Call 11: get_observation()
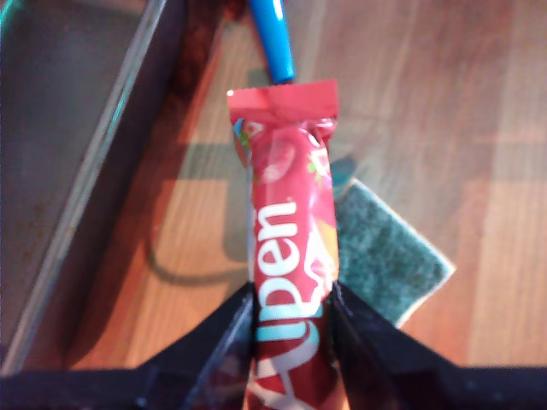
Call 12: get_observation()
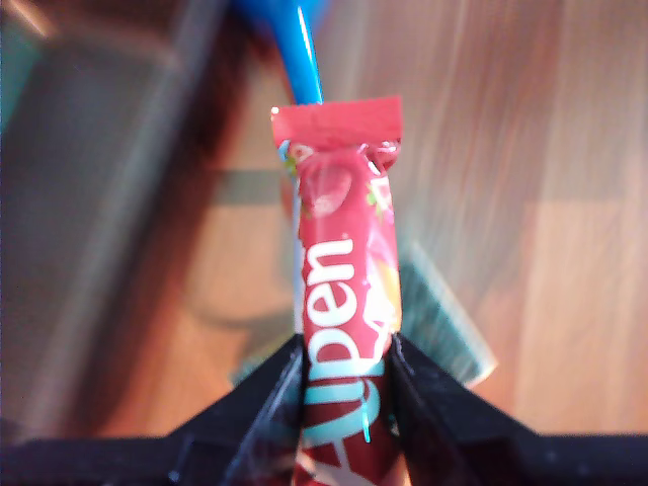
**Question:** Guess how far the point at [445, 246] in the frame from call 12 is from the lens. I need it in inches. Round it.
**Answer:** 9 inches.

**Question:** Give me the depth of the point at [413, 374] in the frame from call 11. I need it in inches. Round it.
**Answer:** 3 inches.

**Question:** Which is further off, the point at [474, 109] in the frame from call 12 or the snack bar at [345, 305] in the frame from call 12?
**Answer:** The point at [474, 109] in the frame from call 12.

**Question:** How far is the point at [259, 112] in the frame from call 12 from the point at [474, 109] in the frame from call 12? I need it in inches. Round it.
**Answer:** 5 inches.

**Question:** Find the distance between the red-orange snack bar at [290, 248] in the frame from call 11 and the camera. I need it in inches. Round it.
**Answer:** 5 inches.

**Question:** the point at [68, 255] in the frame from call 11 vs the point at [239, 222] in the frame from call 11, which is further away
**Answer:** The point at [239, 222] in the frame from call 11.

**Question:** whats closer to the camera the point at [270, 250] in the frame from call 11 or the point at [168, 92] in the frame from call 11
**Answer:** The point at [270, 250] in the frame from call 11.

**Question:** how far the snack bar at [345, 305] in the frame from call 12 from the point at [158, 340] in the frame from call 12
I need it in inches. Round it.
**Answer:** 6 inches.

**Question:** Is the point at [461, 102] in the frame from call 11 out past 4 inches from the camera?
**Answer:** Yes.

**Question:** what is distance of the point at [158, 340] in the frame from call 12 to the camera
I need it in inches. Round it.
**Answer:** 9 inches.

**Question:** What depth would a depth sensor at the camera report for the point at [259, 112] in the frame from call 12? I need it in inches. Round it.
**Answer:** 11 inches.

